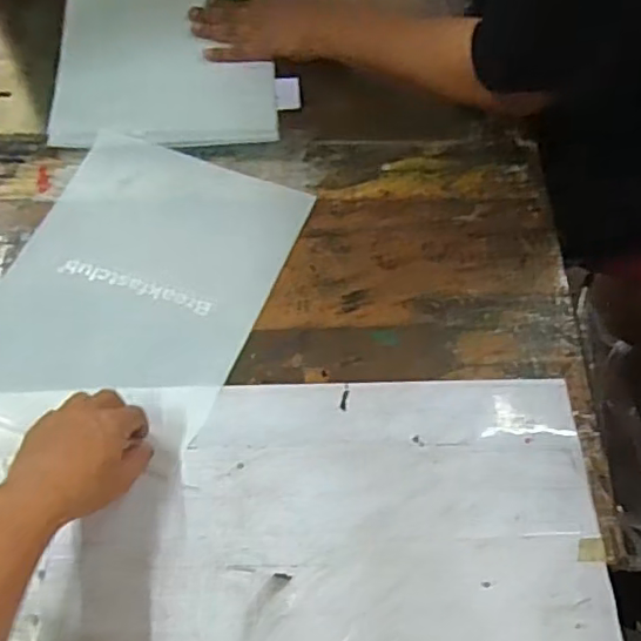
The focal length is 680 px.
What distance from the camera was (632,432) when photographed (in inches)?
32.23

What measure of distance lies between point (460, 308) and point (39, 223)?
1.443 ft

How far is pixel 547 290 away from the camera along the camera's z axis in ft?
2.272

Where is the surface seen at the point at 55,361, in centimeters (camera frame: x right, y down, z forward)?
(-24.4, 4.2, 62.7)

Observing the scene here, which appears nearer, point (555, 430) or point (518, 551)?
point (518, 551)

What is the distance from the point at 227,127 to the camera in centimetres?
82.8

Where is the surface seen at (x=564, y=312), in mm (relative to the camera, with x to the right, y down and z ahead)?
(239, -1, 677)

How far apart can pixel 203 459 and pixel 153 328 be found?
0.158 meters

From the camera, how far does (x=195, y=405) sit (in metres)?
0.613

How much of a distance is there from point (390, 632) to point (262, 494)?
0.497 feet

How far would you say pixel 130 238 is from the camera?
71.7cm

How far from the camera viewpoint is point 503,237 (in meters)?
0.733

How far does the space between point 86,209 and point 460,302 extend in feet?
1.309

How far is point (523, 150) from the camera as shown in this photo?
0.811m

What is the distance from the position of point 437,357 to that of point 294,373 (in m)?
0.137

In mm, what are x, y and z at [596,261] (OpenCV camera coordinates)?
(373, -70, 945)

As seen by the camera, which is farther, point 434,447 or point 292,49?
point 292,49

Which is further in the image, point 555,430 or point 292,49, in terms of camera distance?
point 292,49

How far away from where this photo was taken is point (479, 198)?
2.527 ft

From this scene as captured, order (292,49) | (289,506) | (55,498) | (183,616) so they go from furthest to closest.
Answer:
1. (292,49)
2. (289,506)
3. (183,616)
4. (55,498)

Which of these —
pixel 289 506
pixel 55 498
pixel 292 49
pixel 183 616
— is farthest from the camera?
pixel 292 49

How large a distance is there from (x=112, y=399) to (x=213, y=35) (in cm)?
54.1

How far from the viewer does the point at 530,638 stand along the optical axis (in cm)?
48.3
